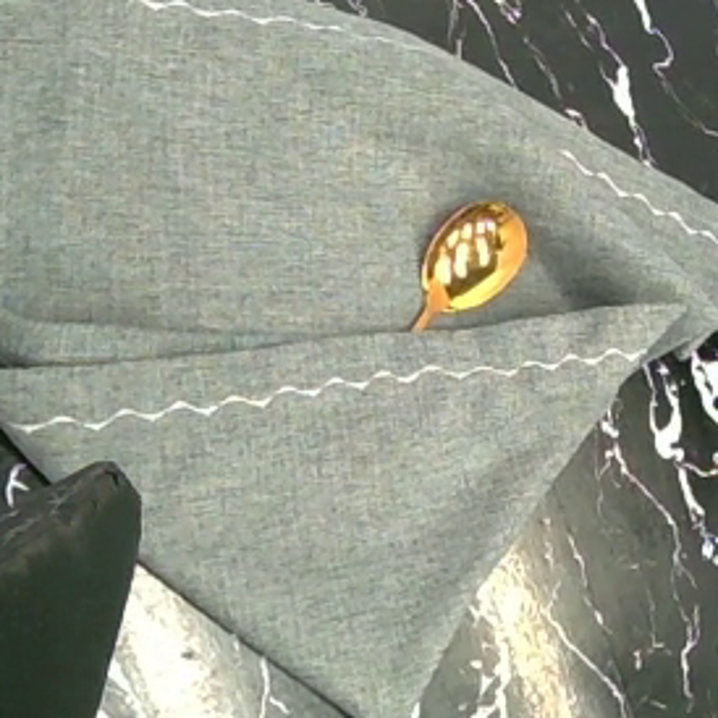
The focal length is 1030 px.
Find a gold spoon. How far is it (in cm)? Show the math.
Position in the image: (478, 255)
Opposite edges: (444, 227), (481, 302)
Apparent span = √((481 − 444)² + (302 − 227)²) = 84 px
True span ≈ 3.7 cm
Depth = focal length × true span / apparent span = 1030 × 3.7 / 84 = 45.4 cm
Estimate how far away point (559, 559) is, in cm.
47.3
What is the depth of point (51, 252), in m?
0.385
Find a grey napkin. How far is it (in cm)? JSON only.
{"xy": [179, 179], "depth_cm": 41.5}
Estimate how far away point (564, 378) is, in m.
0.453
